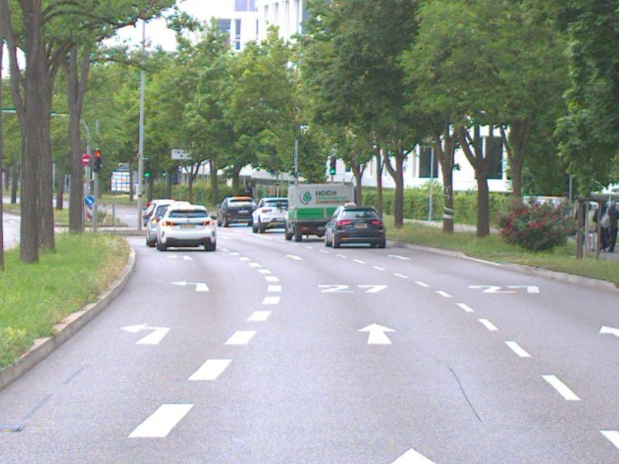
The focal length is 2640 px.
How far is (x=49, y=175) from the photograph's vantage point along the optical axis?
177 feet

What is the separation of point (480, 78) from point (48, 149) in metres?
24.2

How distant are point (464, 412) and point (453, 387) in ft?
9.35

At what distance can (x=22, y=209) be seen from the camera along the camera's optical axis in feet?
148

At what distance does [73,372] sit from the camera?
24898mm

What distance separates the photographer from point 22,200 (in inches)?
1778

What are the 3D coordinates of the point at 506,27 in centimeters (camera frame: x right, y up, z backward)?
(576, 594, -7726)

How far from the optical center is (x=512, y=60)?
74833 mm

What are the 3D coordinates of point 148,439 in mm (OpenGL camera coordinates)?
(-1072, -1381, -17617)

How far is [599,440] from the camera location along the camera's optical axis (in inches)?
704

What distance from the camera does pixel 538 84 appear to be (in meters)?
74.9

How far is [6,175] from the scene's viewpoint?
1774 inches

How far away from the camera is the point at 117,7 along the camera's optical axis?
53165 millimetres

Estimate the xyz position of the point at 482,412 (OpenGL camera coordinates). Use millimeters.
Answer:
(1321, -1373, -20188)
